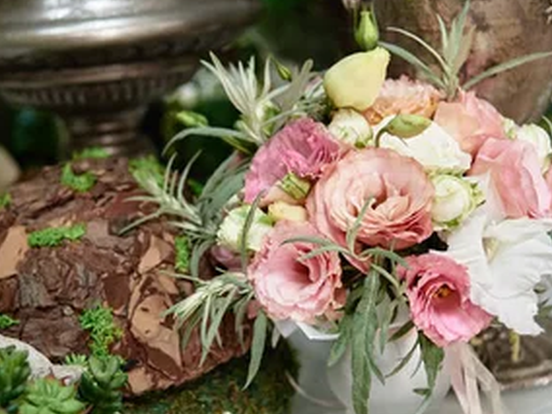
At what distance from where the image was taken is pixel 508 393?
858 millimetres

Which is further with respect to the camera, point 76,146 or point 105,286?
point 76,146

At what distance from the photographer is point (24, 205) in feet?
2.51

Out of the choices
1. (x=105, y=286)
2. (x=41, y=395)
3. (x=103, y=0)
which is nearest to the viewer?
(x=41, y=395)

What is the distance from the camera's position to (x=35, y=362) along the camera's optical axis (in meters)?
0.65

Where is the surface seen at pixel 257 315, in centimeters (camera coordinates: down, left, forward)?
(7, 1, 71)

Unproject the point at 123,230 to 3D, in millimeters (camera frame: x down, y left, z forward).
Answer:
(16, 103, 740)

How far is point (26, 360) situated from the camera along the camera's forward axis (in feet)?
2.01

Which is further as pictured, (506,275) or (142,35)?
(142,35)

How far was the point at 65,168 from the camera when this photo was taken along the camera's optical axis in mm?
808

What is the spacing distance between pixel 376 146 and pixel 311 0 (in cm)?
56

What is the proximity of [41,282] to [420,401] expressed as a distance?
0.28 meters

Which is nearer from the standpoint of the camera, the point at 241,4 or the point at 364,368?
the point at 364,368

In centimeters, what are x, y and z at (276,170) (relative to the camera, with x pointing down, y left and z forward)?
(-2, 0, 71)

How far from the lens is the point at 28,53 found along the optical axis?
0.87 metres

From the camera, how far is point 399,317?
27.5 inches

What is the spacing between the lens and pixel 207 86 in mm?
1210

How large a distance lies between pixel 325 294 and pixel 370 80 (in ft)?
0.48

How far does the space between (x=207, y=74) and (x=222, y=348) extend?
52 cm

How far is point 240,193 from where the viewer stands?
2.40ft

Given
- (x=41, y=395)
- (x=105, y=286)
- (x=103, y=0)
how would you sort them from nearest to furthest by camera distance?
1. (x=41, y=395)
2. (x=105, y=286)
3. (x=103, y=0)

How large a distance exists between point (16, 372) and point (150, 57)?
40 cm

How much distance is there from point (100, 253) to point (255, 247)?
0.11 meters
